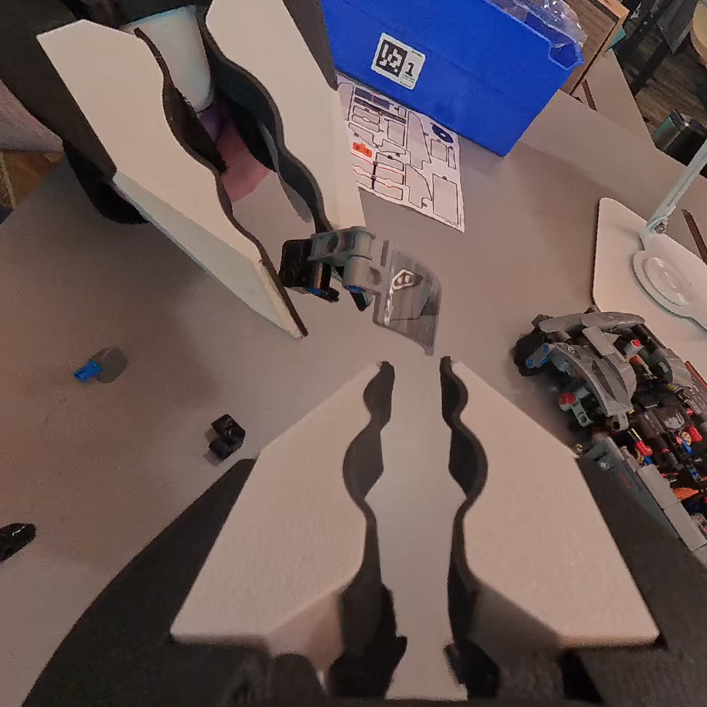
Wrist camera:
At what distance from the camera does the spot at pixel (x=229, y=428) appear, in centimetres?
21.8 cm.

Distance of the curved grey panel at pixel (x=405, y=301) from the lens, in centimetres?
14.2 cm.

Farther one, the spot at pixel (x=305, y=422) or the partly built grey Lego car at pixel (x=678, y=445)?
The partly built grey Lego car at pixel (x=678, y=445).

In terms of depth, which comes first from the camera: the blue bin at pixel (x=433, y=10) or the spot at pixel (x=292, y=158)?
The spot at pixel (x=292, y=158).

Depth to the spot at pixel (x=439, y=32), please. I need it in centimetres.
41.8 cm.

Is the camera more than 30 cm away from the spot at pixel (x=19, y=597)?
Nope.

